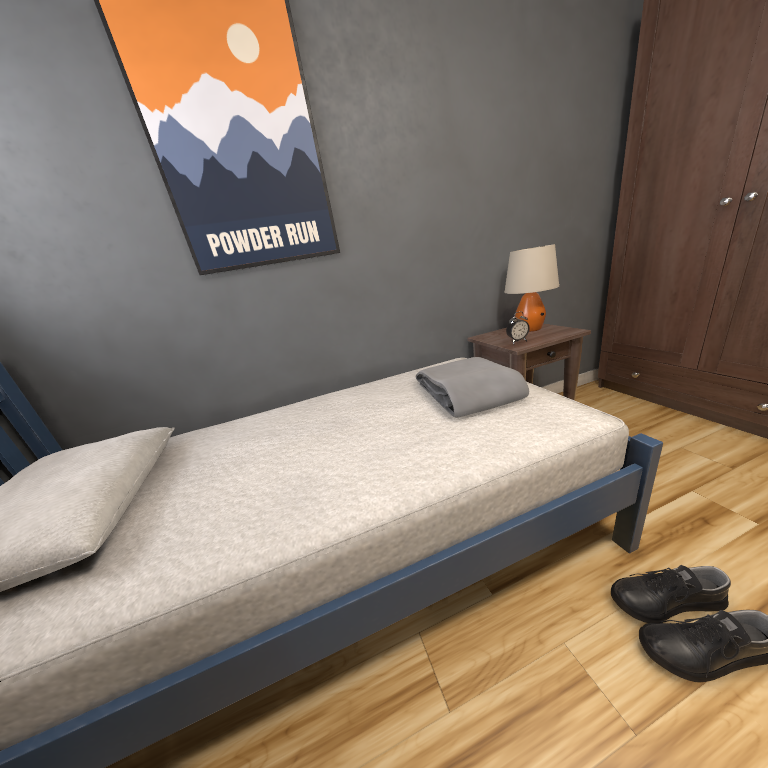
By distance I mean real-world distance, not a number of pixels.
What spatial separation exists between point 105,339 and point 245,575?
1.166 meters

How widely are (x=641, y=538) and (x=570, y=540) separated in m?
0.233

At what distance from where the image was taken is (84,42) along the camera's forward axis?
35.44 inches

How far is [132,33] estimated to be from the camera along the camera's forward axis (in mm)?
917

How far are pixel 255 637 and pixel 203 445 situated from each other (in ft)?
2.371

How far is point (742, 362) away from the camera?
1.317 meters

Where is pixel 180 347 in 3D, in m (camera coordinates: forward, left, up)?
(1.238, 0.888, 0.159)

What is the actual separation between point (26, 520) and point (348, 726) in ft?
2.953

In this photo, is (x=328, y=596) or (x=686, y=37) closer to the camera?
(x=328, y=596)

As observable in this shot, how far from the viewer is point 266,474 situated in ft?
2.851

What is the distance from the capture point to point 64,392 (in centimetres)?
115.9

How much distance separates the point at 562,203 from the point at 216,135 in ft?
5.659

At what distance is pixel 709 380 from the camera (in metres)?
1.437

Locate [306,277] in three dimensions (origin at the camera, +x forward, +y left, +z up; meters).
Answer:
(1.309, 0.358, 0.492)

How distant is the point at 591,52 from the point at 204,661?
2.726m

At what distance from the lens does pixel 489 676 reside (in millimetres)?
747

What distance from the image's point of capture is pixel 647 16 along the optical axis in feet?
4.275

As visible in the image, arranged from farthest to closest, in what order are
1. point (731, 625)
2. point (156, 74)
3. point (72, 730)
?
point (156, 74) > point (731, 625) > point (72, 730)

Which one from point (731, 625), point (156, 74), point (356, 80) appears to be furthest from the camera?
point (356, 80)

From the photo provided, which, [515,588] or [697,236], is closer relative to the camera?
[515,588]

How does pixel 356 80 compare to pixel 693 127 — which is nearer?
pixel 356 80

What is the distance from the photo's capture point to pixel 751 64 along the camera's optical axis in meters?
1.080

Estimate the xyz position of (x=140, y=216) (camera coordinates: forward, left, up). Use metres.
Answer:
(1.067, 0.916, 0.630)
